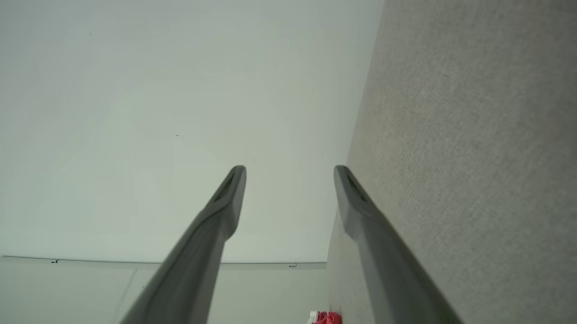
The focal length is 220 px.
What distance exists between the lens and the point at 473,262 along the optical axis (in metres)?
0.154

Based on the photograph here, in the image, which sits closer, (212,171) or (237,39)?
(237,39)

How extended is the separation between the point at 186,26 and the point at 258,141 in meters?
0.355

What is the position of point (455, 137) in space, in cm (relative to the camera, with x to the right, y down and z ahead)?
(13.3, -1.7, 16.9)

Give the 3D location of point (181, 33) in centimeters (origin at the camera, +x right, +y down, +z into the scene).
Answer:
(-25.6, -30.5, 52.6)

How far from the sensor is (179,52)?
55.2cm

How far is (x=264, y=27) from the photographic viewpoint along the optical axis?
51.5 cm

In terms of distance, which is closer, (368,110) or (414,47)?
(414,47)

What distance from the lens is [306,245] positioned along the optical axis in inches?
41.30

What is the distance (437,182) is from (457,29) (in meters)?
0.125

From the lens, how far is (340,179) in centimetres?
9.5

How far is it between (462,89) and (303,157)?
1.909 ft

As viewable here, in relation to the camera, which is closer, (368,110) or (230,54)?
(368,110)

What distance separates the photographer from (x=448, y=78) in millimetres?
176

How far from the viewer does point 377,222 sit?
74mm

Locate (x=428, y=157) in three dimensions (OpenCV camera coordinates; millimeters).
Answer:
(131, -2, 201)

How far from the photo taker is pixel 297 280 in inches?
42.76

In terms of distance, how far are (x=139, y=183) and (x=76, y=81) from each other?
39.1 centimetres

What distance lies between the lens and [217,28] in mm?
517

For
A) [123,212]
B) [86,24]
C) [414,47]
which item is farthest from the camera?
[123,212]

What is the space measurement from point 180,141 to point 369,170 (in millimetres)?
607

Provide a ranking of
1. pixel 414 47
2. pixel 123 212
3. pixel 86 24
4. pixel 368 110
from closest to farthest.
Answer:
pixel 414 47 → pixel 368 110 → pixel 86 24 → pixel 123 212

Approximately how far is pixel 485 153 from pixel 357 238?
0.131 metres
